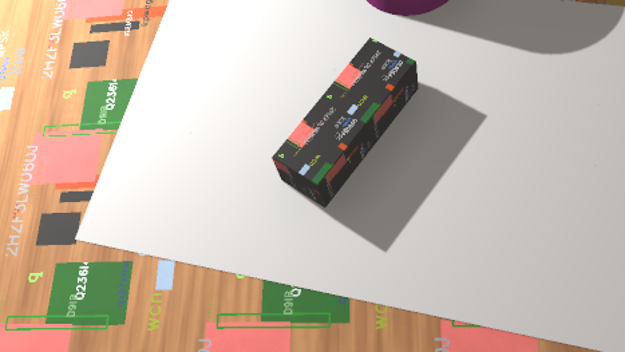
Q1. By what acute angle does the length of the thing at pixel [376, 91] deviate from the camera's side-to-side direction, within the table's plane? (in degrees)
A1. 53

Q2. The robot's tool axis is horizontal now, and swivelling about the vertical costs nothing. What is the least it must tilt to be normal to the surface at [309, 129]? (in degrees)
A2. 90

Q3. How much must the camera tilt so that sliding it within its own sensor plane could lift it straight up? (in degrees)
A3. 63

